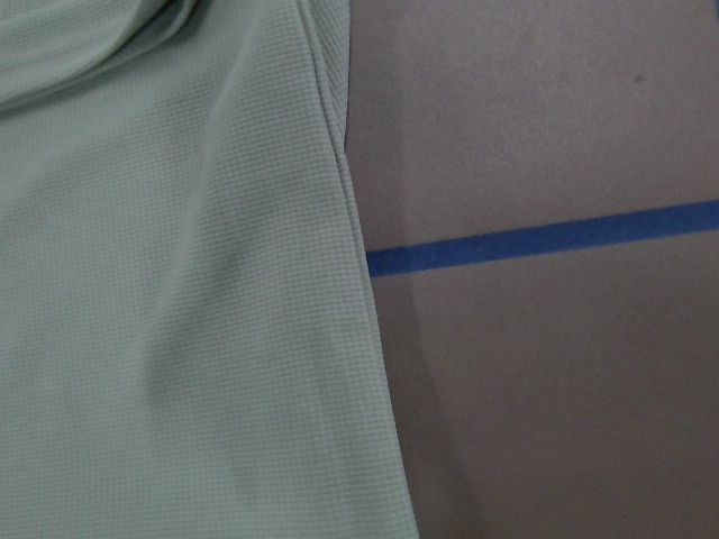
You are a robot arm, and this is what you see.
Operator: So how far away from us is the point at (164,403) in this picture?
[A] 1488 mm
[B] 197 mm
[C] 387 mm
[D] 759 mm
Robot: [B] 197 mm
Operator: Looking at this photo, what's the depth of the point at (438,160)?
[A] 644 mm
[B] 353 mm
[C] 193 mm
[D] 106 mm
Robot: [C] 193 mm
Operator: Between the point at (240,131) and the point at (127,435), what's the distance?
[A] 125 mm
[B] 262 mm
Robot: [A] 125 mm
